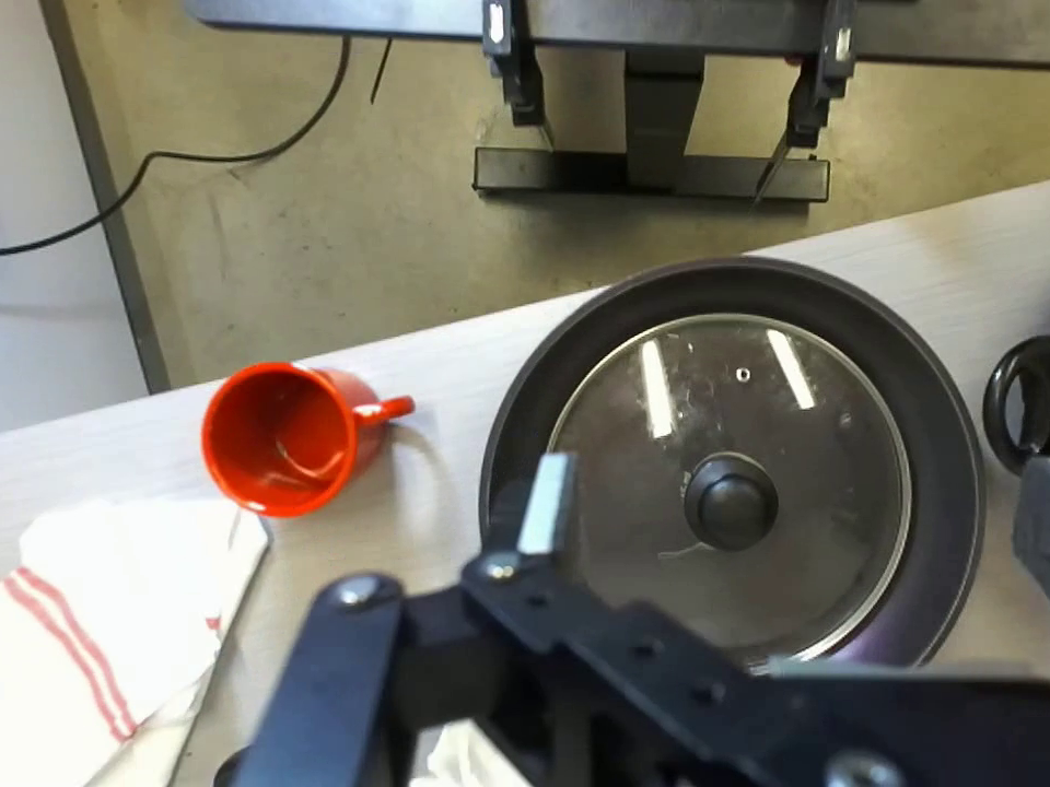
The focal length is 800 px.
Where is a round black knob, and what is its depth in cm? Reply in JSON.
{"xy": [733, 498], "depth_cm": 49.2}
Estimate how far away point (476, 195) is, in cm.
148.9
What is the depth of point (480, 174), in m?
1.427
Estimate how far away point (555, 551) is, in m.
0.121
